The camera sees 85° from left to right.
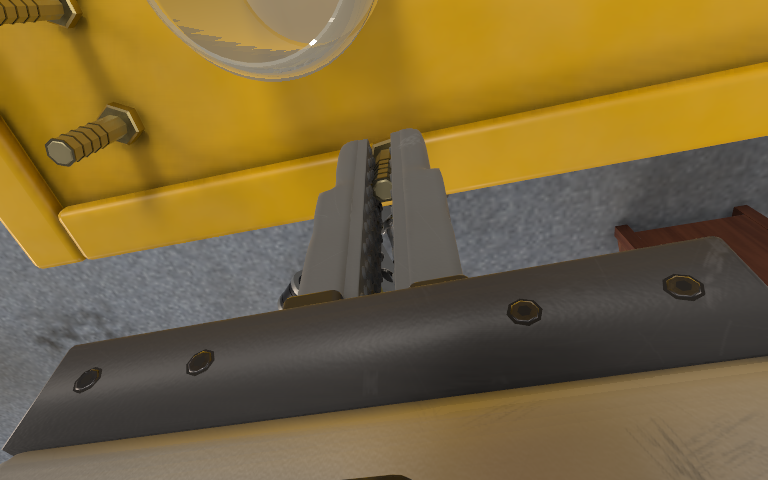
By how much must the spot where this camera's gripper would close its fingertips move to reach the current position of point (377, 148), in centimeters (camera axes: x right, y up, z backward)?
(-0.3, 0.5, -0.5)

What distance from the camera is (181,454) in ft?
0.18

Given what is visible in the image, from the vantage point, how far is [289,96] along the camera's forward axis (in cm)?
21.4

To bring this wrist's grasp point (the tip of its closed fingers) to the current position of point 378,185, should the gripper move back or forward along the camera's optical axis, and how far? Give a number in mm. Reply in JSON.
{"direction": "back", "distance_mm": 20}

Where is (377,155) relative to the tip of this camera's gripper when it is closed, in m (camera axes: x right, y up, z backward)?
(-0.003, 0.003, -0.006)

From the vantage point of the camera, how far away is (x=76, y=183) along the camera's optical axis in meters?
0.24

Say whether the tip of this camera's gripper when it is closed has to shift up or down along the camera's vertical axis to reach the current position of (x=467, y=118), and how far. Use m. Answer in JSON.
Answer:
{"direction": "up", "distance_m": 0.034}

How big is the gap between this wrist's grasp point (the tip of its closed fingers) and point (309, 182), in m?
0.08

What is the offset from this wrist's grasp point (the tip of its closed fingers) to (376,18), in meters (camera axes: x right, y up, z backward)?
(-0.004, 0.074, -0.044)

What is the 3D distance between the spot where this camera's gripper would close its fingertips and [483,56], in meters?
0.09

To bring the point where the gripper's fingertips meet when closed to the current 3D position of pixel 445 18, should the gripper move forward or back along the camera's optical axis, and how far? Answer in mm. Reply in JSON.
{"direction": "forward", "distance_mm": 43}

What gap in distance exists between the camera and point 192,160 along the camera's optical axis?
234 millimetres

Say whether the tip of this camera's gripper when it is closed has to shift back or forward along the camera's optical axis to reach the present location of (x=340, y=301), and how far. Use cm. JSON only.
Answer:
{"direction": "back", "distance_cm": 8.0}

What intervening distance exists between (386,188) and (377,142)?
3.3 centimetres

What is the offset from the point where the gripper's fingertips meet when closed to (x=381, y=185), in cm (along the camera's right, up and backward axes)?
(-0.1, -1.2, 2.0)

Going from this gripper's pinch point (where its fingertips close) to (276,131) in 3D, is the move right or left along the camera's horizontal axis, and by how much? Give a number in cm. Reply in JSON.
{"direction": "left", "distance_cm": 5.8}

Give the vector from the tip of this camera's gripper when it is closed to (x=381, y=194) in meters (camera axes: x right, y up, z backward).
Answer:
(-0.001, -0.014, 0.019)

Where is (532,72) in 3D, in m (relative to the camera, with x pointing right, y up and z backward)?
(0.072, 0.081, -0.203)
